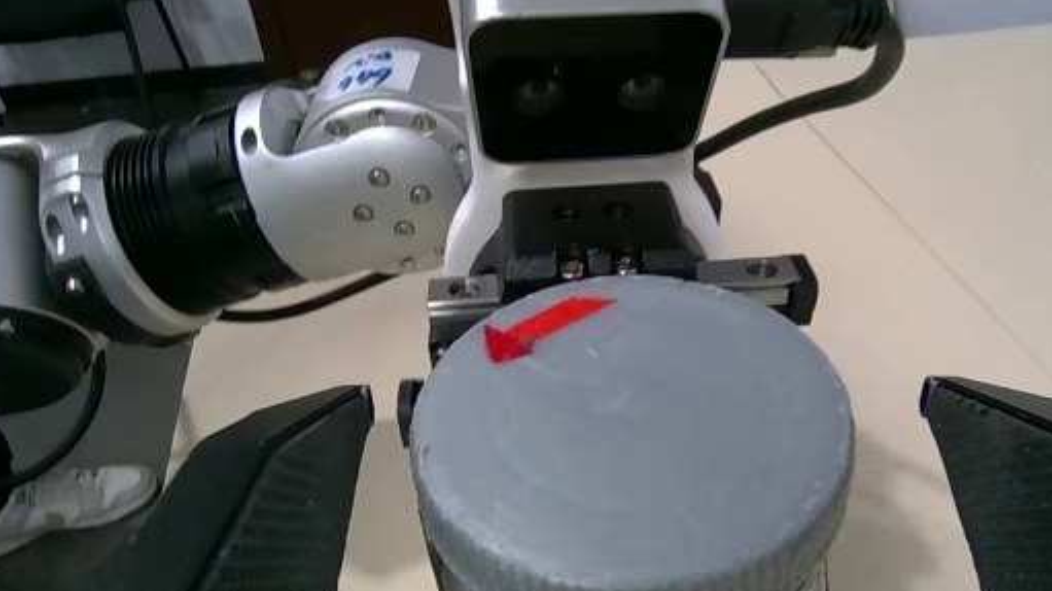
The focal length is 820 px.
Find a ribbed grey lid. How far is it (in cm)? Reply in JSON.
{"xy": [635, 480], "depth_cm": 7.5}
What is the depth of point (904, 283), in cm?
42.7
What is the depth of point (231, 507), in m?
0.067
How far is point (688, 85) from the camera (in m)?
0.142
